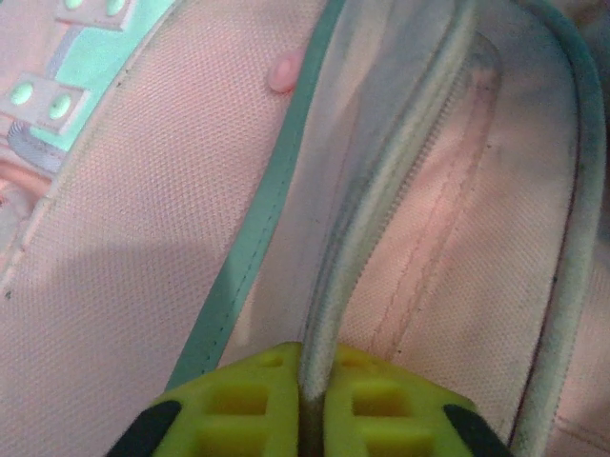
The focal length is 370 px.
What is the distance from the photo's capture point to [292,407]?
0.063 m

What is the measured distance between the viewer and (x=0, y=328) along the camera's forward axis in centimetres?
12.0

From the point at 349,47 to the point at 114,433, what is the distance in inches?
5.44

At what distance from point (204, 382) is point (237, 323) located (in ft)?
0.122

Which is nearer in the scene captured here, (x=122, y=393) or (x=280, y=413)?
(x=280, y=413)

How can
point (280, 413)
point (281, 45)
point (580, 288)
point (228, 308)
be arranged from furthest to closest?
point (281, 45), point (228, 308), point (580, 288), point (280, 413)

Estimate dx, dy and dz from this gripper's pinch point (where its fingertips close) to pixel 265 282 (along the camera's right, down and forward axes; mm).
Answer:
(-13, -18, 15)

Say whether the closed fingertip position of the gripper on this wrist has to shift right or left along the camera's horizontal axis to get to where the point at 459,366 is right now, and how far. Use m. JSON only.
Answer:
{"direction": "right", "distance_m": 0.037}

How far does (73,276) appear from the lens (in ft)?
0.399

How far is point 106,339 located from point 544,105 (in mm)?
150

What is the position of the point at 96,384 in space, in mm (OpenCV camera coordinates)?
(-63, 47, 110)

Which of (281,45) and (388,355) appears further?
(281,45)

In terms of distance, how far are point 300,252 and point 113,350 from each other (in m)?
0.065

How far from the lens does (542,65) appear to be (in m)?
0.113

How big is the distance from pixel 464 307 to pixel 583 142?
0.186 ft

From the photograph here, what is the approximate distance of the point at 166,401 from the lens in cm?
6.4

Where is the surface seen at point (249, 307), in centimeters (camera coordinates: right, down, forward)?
(-1.6, 2.3, 10.8)

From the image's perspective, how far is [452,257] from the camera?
0.335 feet

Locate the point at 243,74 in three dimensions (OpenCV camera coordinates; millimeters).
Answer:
(-22, -56, 135)

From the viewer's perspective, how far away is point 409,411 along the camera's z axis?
0.210ft

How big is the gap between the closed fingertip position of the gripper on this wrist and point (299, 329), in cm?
0.9

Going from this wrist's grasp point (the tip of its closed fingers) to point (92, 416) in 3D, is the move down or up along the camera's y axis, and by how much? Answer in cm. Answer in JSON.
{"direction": "down", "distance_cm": 2.1}

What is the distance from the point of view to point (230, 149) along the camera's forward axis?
125mm

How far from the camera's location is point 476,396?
86mm

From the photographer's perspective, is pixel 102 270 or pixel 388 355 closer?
pixel 388 355

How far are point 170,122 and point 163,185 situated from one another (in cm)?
2.5

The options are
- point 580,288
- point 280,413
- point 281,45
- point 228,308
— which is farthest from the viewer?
point 281,45
